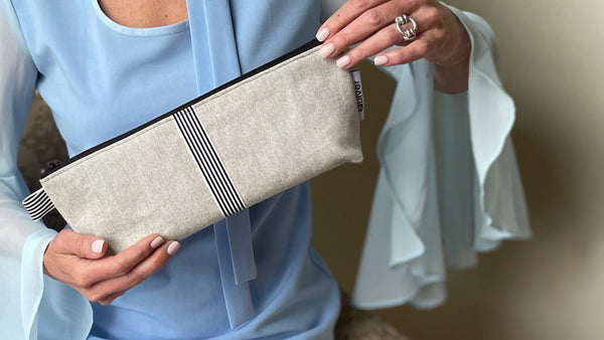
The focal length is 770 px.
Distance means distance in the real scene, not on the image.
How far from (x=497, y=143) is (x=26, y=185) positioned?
0.65 meters

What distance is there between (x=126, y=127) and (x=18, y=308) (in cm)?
27

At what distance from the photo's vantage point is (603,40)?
1.12m

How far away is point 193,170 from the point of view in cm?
78

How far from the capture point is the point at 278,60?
79 centimetres

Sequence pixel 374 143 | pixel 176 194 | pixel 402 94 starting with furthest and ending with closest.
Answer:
1. pixel 374 143
2. pixel 402 94
3. pixel 176 194

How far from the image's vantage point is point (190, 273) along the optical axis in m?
0.94

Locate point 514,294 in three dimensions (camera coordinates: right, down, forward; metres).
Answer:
(0.39, 0.23, 1.42)

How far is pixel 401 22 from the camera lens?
2.68 ft

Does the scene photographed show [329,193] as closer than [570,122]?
No

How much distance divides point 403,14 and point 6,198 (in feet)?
1.69

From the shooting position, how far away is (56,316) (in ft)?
3.15

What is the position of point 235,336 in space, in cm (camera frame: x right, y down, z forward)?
(-8, 21, 95)

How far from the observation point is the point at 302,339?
994 mm

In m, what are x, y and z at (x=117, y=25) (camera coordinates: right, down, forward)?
(-0.21, -0.16, 0.87)

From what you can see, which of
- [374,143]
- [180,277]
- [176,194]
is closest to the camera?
[176,194]

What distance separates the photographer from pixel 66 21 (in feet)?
2.94

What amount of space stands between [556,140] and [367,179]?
39 cm

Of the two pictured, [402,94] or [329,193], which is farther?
[329,193]

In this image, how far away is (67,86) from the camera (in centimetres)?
90

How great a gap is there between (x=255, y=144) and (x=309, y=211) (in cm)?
27

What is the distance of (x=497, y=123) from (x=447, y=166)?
221 mm

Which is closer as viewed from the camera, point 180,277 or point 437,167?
point 180,277
